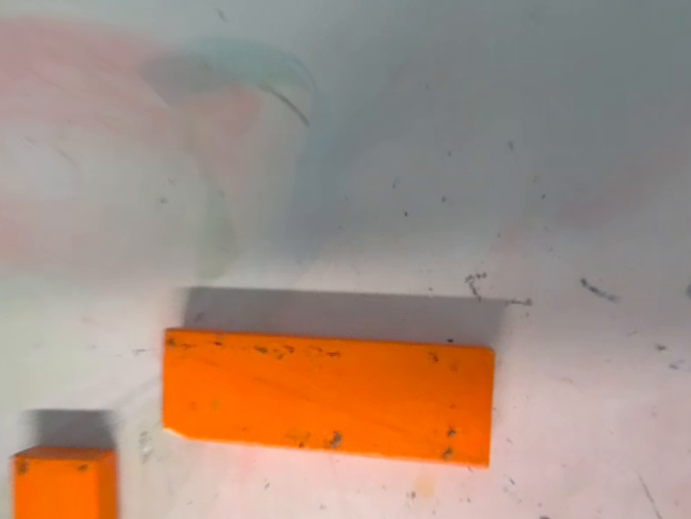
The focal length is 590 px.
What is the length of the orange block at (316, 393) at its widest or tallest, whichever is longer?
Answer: around 3.4 inches
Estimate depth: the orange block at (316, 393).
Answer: Its depth is about 6.2 inches.
